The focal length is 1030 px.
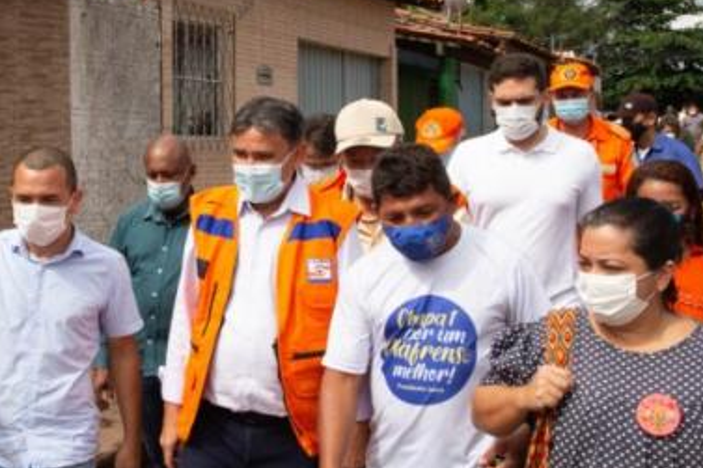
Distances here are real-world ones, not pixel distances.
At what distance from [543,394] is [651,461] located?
277mm

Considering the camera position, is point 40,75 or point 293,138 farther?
point 40,75

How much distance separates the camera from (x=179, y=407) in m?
3.45

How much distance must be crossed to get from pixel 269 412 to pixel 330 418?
337 millimetres

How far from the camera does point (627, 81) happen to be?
51.0 meters

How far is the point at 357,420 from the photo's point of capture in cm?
307

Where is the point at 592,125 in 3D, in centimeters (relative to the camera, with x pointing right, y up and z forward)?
(138, 62, 593)

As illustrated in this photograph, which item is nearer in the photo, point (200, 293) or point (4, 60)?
point (200, 293)

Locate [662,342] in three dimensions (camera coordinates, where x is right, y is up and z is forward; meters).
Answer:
(0.72, -0.25, 2.38)

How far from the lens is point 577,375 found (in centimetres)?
238

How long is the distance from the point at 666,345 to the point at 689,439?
23 cm

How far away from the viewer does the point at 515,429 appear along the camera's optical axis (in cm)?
260

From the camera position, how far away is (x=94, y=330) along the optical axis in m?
3.51

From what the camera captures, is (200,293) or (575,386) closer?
(575,386)

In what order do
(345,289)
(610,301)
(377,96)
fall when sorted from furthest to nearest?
(377,96) → (345,289) → (610,301)

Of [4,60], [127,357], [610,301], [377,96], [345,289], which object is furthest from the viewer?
[377,96]

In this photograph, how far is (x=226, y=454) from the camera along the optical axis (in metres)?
3.31

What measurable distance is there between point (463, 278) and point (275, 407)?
2.59 feet

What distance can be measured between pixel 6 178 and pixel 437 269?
5123 millimetres

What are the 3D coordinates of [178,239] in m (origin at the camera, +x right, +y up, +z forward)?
(-0.77, -0.03, 4.58)

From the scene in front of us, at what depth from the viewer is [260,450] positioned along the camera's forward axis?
3.28 meters

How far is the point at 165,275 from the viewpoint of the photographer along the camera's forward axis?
4526mm

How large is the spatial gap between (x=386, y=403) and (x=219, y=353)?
640 millimetres
